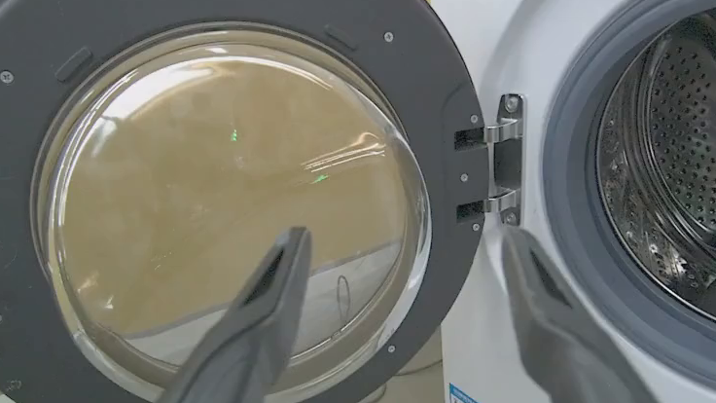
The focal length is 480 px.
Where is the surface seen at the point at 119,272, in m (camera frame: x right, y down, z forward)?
(-0.171, 0.051, 0.353)

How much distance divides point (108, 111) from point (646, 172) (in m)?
0.722

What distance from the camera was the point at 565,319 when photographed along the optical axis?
79mm

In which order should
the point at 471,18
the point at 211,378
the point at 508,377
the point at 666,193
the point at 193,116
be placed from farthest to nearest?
1. the point at 666,193
2. the point at 508,377
3. the point at 471,18
4. the point at 193,116
5. the point at 211,378

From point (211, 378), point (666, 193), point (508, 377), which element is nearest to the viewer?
point (211, 378)

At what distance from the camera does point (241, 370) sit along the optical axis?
0.252 feet

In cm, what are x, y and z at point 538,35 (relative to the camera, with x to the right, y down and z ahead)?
(16.5, -15.2, 42.7)

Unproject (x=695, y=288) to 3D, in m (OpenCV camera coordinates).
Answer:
(0.473, 0.122, 0.623)

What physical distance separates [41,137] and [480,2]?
14.95 inches

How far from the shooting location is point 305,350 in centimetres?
39.8

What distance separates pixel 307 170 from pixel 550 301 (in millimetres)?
305

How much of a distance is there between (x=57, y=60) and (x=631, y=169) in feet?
2.407

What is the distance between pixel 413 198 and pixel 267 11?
7.21 inches

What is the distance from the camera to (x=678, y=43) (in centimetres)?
65.3

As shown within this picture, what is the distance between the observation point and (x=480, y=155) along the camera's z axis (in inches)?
17.84

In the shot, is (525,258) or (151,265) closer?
(525,258)

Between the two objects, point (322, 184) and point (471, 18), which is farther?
point (471, 18)

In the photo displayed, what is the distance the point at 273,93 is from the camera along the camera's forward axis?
1.186 feet

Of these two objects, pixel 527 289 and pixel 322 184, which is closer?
pixel 527 289

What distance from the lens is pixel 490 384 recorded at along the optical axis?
0.581m

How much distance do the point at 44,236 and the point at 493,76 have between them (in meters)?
0.402

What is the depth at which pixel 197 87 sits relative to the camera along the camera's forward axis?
0.348m

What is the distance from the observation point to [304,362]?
393mm
